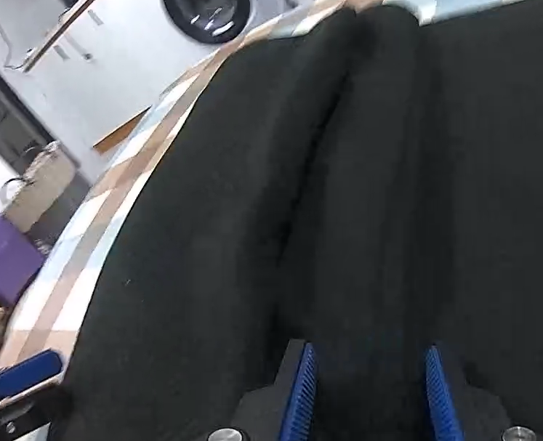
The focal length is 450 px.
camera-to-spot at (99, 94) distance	2874 mm
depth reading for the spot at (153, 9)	2295 mm
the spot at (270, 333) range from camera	169 mm
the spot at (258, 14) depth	2050 mm
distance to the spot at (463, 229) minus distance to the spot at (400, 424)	41 mm
